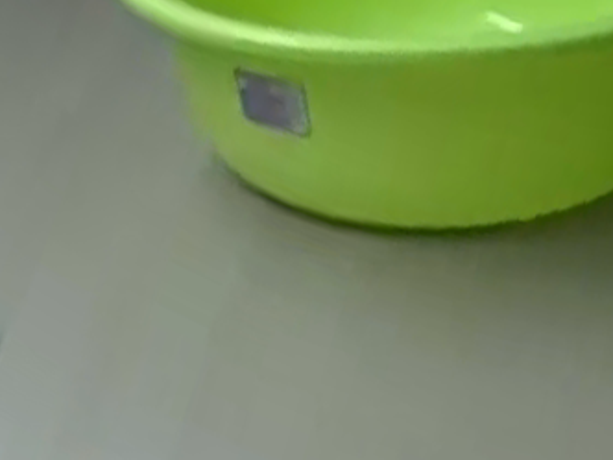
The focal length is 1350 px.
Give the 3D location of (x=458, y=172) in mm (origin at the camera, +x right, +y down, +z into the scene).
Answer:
(78, -30, 706)

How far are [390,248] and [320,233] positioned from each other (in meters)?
0.037

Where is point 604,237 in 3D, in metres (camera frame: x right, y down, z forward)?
(0.149, 0.004, 0.696)

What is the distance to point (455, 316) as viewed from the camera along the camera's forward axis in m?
0.715

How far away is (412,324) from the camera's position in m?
0.727

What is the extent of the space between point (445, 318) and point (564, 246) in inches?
2.87

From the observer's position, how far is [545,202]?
0.753m

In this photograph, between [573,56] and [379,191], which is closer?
[573,56]

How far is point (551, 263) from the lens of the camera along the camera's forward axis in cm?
69.4

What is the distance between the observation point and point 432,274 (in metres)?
0.692

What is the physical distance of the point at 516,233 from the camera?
0.683m

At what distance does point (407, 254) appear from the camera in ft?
2.250

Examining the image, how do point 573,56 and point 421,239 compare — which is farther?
point 421,239

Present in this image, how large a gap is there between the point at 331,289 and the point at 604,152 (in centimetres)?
15.8

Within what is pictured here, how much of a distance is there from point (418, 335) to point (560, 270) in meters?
0.085

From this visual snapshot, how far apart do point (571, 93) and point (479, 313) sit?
0.134 m

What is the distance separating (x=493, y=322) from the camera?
0.715 metres

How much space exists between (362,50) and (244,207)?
148mm

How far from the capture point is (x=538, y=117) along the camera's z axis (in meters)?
0.655

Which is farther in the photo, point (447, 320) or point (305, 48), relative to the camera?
point (447, 320)

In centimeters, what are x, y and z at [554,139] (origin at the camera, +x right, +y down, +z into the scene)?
(12.3, -4.5, 68.4)
